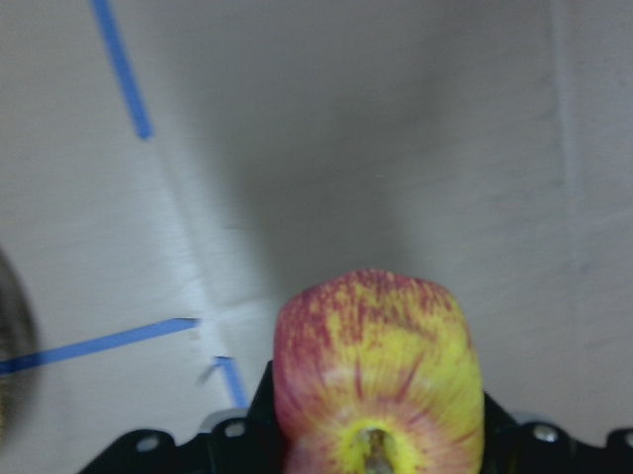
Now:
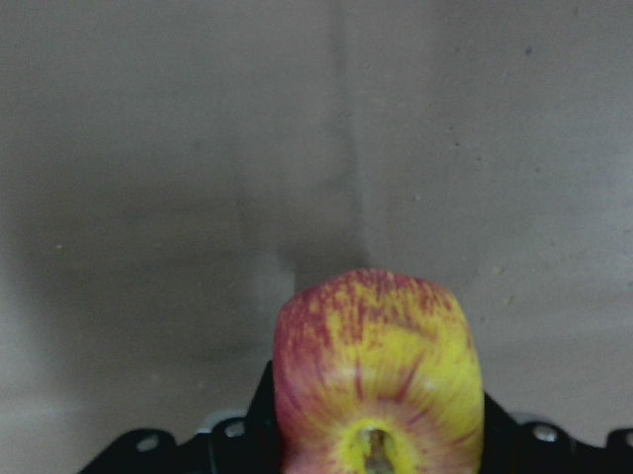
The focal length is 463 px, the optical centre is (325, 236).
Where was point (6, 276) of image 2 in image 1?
[399, 178]
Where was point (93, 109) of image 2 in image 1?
[455, 72]
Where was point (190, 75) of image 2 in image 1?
[508, 46]
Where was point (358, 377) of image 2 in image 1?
moved
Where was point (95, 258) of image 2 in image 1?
[449, 160]
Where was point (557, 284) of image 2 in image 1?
out of view
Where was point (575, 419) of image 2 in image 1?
out of view
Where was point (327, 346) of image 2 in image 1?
moved
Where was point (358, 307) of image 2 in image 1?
moved
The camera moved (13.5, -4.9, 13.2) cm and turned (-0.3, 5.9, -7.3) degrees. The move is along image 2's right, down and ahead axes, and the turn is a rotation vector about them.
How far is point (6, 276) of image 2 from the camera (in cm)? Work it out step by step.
Same point in image 1: (399, 178)
Lens distortion: small
With the camera's turn undone = (399, 178) rotated by (0.3, -5.9, 7.3) degrees = (358, 183)
Disparity in x = 358 - 6 = 352 px
Pixels from centre = 358 - 325 = 33 px
Depth = (focal length × move right - pixels from centre × move ahead) / disparity = (463 × 13.5 - 33 × 13.2) / 352 = (6250.5 - 435.6) / 352 = 5814.9 / 352 = 16.5 cm
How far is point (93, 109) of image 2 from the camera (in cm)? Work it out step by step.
Same point in image 1: (455, 72)
Lens distortion: small
With the camera's turn undone = (455, 72) rotated by (0.3, -5.9, 7.3) degrees = (424, 88)
Disparity in x = 424 - 93 = 331 px
Pixels from centre = 424 - 325 = 99 px
Depth = (focal length × move right - pixels from centre × move ahead) / disparity = (463 × 13.5 - 99 × 13.2) / 331 = (6250.5 - 1306.8) / 331 = 4943.7 / 331 = 14.9 cm
